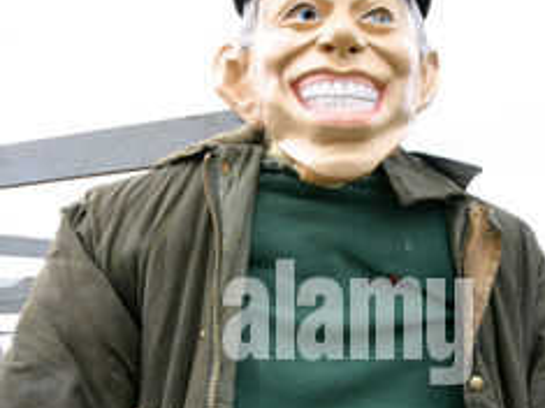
From the lens, the point at (91,314) is about 1.28 m away.
The estimated depth of the grinning face mask at pixel (330,68) from the camera is 1.29 m.
In camera coordinates, the jacket collar at pixel (397,168) has a depth of 1.38 m.
The distance from the camera to the point at (191,251) comes out to 1.31 m.
distance from the grinning face mask at pixel (330,68) to the jacket collar at pixel (397,168) is roughly 0.15 m
The camera is separated from the point at (393,316) by 1.33 m.
